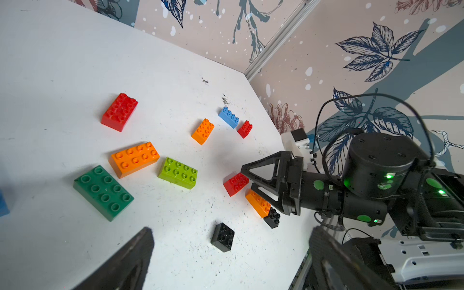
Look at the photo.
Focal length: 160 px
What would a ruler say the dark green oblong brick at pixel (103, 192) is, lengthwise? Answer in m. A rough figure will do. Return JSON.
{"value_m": 0.06}

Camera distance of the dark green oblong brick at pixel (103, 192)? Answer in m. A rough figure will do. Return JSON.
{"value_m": 0.21}

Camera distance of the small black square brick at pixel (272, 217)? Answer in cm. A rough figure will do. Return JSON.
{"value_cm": 38}

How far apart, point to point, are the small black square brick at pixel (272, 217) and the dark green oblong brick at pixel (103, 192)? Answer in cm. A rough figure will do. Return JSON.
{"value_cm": 33}

